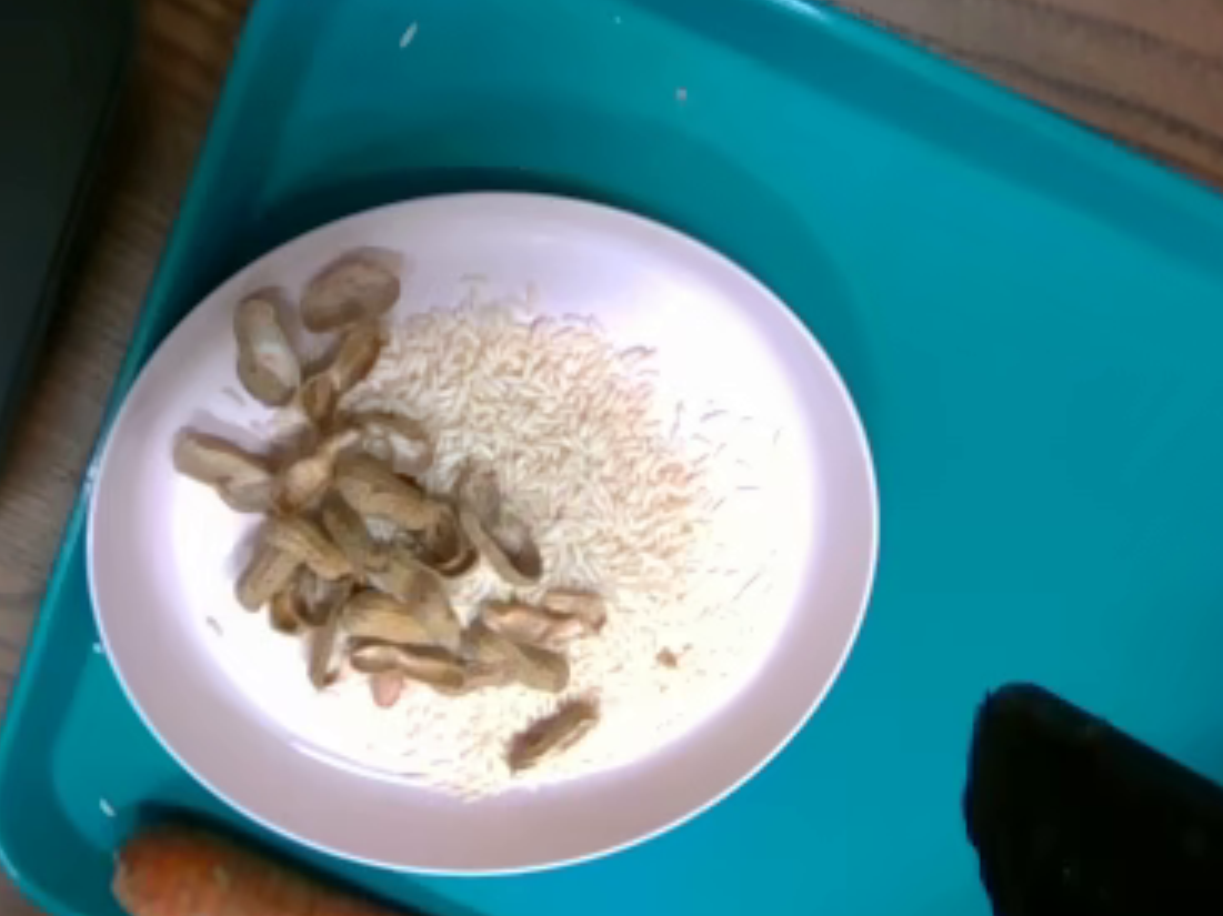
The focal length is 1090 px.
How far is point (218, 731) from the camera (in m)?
0.276
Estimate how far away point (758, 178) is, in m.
0.245
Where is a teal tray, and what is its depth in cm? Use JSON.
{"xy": [1201, 428], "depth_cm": 27.4}
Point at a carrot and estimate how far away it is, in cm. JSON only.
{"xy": [201, 887], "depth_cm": 29.3}
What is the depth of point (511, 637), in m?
0.265
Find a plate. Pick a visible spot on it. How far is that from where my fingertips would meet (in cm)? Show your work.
Where the fingertips would meet: at (466, 726), depth ≈ 9.5 cm
Plate: at (601, 268), depth ≈ 24.7 cm
Ahead = object depth - fingertip depth = 24.7 - 9.5 = 15.2 cm
Right of the fingertips ≈ 2.9 cm
Down from the fingertips ≈ -5.1 cm
Straight-line distance = √(ahead² + right² + down²) = √(15.2² + 2.9² + (-5.1)²) = 16.3 cm
